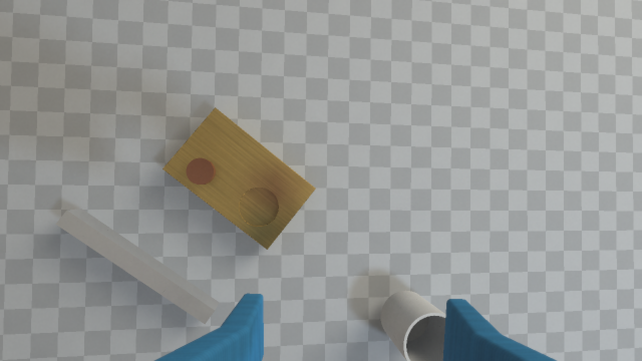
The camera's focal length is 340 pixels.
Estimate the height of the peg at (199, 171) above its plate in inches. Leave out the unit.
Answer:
0.3
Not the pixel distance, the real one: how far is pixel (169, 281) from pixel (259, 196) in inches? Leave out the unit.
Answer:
3.5
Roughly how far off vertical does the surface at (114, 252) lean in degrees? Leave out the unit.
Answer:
90
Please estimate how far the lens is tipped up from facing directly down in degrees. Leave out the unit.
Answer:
8
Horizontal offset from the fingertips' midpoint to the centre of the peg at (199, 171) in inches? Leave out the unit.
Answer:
4.0
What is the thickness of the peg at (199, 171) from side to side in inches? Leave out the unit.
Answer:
0.8
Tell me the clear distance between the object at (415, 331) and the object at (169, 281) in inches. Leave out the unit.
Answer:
5.2
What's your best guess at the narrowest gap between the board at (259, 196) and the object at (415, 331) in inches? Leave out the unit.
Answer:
4.2
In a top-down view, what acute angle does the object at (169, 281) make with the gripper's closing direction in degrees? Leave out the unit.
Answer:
35
